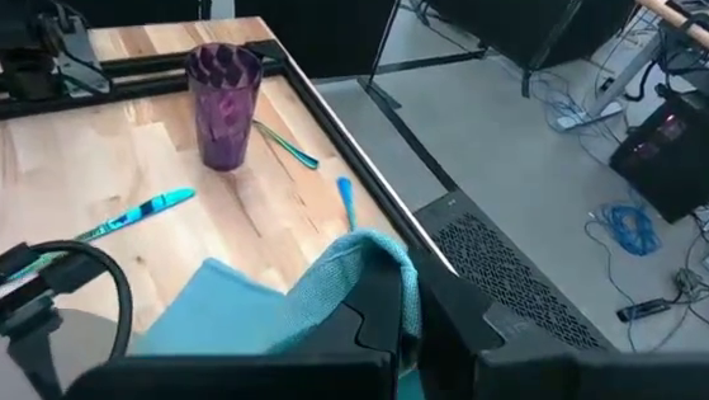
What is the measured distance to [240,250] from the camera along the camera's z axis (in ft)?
1.712

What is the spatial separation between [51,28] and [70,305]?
37.9 cm

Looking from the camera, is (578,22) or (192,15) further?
(578,22)

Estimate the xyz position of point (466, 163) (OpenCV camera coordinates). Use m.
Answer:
(0.553, -0.182, 2.023)

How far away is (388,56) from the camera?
244.0cm

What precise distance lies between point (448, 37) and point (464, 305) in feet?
9.908

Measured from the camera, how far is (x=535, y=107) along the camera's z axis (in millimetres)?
2528

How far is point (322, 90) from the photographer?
6.806ft

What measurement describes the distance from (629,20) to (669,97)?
1334 mm

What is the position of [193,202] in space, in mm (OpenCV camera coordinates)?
(-213, 3, 546)

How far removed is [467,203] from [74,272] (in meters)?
0.864

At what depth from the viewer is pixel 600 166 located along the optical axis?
231.6 centimetres

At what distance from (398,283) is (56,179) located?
577 mm

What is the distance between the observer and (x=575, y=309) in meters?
0.883

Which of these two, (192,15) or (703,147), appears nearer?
(192,15)

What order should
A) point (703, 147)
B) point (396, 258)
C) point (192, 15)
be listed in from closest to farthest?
point (396, 258), point (192, 15), point (703, 147)

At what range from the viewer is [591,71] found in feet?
9.870

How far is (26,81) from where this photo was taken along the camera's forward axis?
53.1 cm

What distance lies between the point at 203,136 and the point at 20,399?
0.326 meters

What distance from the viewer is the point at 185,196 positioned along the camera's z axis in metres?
0.546

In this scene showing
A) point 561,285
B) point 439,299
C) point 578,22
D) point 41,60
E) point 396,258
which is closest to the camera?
point 439,299

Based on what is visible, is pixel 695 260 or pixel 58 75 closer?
pixel 58 75

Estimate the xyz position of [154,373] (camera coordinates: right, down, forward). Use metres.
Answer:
(-0.017, 0.014, 0.034)
